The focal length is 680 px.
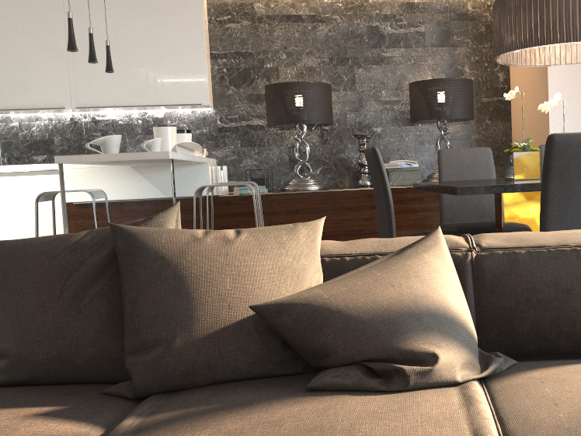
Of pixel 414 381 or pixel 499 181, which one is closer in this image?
pixel 414 381

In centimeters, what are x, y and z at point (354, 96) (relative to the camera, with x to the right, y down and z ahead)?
(61, -116, 652)

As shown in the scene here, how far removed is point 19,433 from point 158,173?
185 inches

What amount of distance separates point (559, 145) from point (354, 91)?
411cm

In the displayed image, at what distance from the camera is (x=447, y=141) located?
6.20 meters

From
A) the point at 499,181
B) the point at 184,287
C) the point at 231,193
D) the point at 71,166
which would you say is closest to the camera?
the point at 184,287

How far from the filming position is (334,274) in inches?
64.6

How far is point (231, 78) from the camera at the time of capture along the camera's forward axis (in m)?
6.50

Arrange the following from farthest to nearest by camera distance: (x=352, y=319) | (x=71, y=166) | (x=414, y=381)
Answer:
1. (x=71, y=166)
2. (x=352, y=319)
3. (x=414, y=381)

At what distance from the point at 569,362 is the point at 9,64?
5.77 m

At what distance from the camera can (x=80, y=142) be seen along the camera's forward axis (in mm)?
6502

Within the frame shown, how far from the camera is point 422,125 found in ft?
21.5

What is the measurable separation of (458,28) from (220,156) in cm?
261

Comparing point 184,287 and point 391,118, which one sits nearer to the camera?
point 184,287

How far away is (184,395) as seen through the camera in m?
1.37

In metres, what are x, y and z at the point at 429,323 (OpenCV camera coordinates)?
(0.28, 0.21, 1.34)

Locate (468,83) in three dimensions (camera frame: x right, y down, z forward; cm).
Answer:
(160, -121, 599)

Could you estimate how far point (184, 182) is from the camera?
5.86 m

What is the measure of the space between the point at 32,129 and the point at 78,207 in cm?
110

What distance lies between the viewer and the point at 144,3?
610cm

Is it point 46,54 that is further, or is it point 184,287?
point 46,54

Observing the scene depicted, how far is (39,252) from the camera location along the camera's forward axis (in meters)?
1.66

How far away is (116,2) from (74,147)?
1340 millimetres
